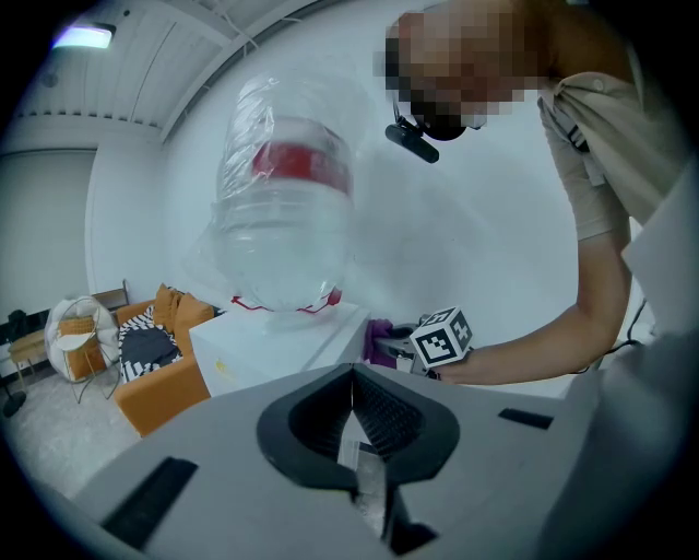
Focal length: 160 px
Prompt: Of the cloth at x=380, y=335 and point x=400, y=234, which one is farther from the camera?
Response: Point x=400, y=234.

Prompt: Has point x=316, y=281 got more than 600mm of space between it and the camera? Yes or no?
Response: No.

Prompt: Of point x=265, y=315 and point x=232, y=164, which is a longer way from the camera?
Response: Point x=265, y=315.

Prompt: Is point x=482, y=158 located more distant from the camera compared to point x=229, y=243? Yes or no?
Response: Yes.

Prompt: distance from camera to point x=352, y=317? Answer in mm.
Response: Approx. 346mm.

